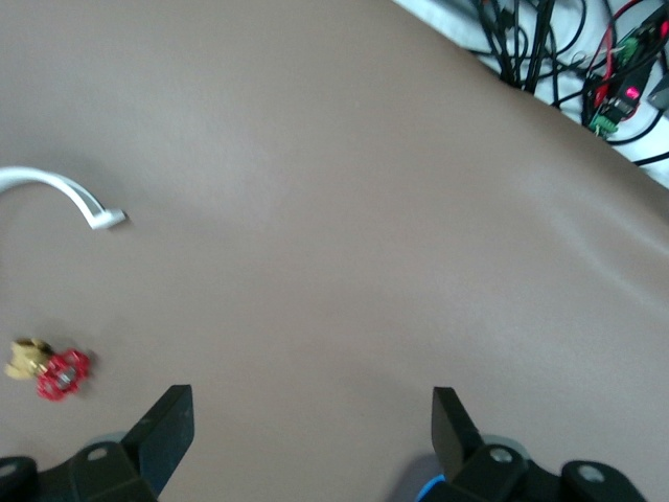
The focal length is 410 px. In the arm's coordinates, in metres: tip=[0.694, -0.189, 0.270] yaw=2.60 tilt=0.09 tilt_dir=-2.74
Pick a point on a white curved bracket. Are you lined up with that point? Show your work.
White curved bracket: pixel (98, 217)
Where the gripper would land: (315, 309)
Offset right in the image ~ -0.217 m
Offset up in the image ~ 0.101 m
Image right, in the arm's axes = (cos(yaw), sin(yaw)) = (cos(2.60), sin(2.60)) = (-0.857, 0.516)
Image up, in the arm's axes = (-sin(yaw), cos(yaw)) = (-0.516, -0.857)
Move = offset right * image right + offset up * image up = -0.217 * (-0.857, 0.516) + 0.101 * (-0.516, -0.857) = (0.134, -0.199) m
Target = tip + move = (0.694, -0.189) + (0.134, -0.199) = (0.828, -0.388) m
Distance to move = sqrt(0.134**2 + (-0.199)**2) = 0.240 m
Lined up (within 0.02 m)? 0.240 >= 0.02, so no
